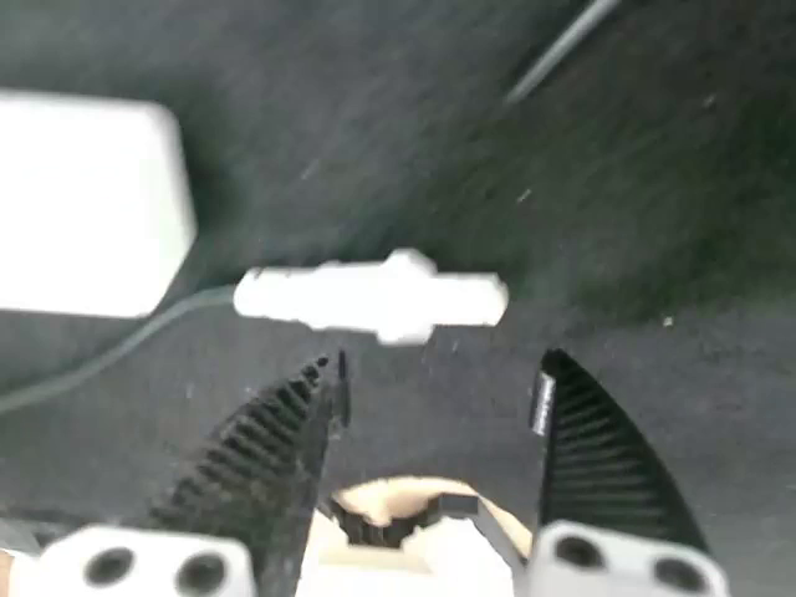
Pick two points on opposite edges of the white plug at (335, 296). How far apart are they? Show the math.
True size ≈ 6.0 cm
Opposite edges: (234, 296), (508, 296)
Size in pixels = 508 - 234 = 274 px
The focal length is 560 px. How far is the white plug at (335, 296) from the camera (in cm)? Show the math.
Distance = focal length * true size / size in pixels = 560 * 6.0 / 274 = 12.3 cm
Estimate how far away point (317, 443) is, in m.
0.11
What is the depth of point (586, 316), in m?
0.12
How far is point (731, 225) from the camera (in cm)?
10.5
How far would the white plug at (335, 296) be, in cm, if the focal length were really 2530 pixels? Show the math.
Distance = focal length * true size / size in pixels = 2530 * 6.0 / 274 = 55.4 cm
